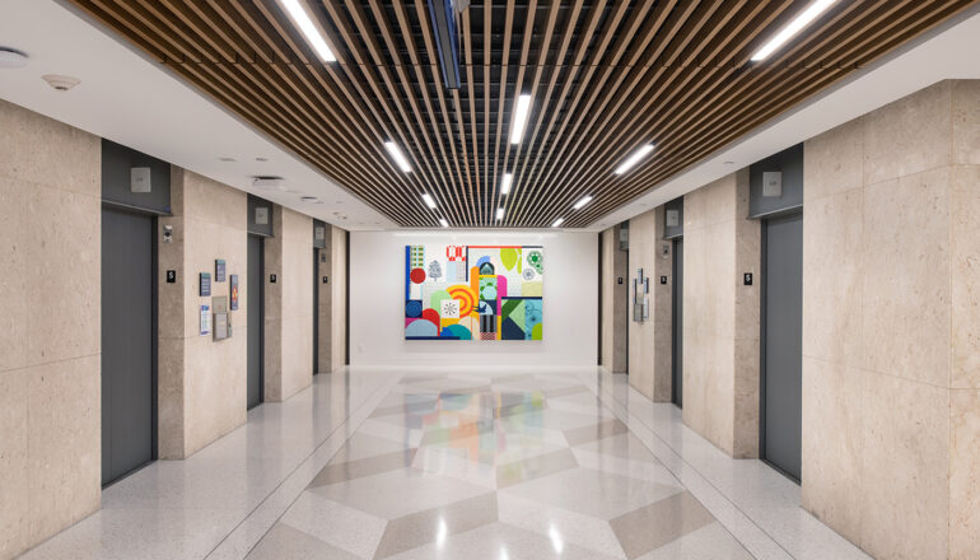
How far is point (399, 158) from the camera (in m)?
6.166
